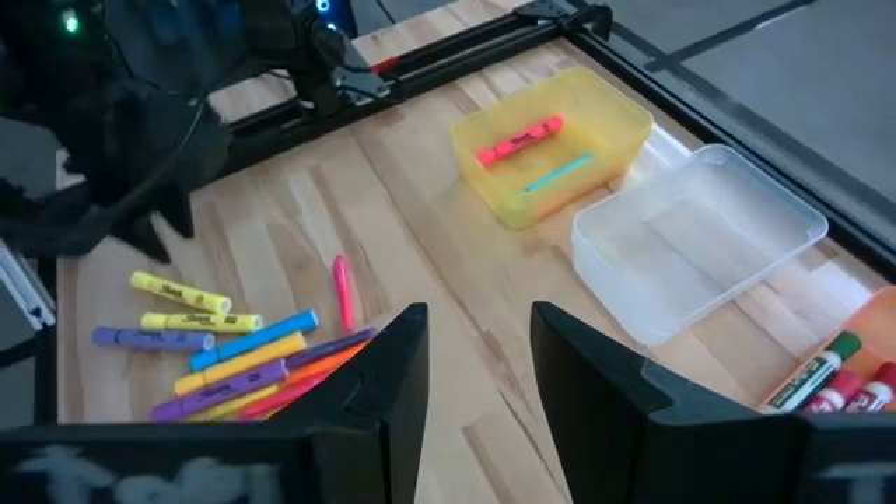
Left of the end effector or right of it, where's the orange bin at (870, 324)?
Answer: right
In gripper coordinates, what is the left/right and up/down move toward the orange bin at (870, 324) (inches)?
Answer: right 13.2 in / down 5.1 in
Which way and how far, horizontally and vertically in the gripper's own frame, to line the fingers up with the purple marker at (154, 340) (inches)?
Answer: left 11.3 in / down 7.0 in
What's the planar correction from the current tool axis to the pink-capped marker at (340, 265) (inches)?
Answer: left 4.7 in / down 5.0 in
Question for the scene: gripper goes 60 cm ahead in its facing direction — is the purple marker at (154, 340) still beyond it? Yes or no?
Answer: no
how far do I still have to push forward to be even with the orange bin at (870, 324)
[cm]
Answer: ~22.8 cm
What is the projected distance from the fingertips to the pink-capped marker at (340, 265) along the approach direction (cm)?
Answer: ~34.2 cm
